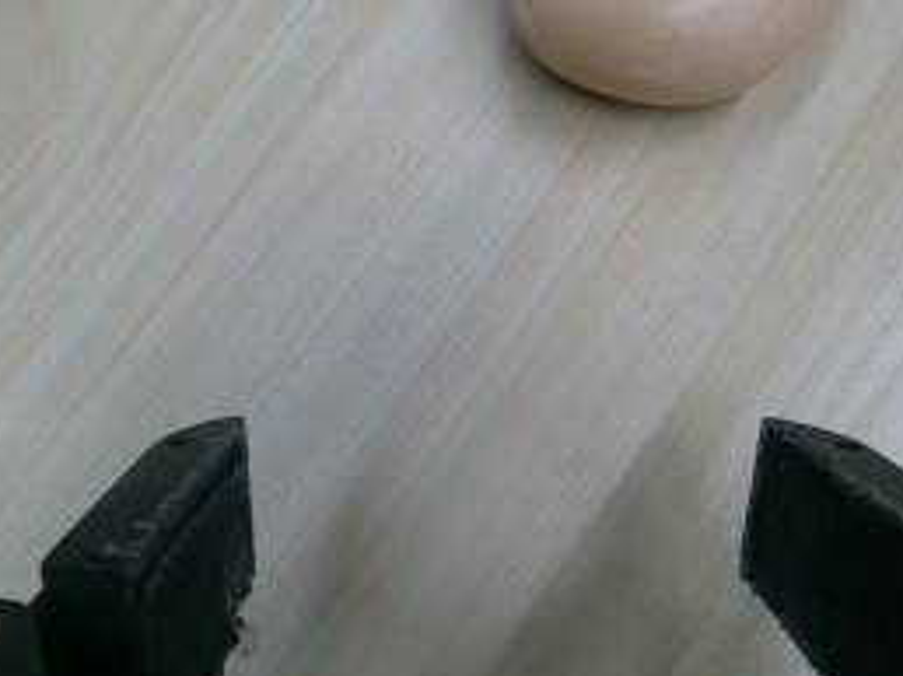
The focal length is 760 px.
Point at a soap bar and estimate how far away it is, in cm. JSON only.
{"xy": [649, 50], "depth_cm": 11.8}
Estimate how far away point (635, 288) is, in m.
0.131
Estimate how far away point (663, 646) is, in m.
0.120
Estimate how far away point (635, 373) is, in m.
0.128
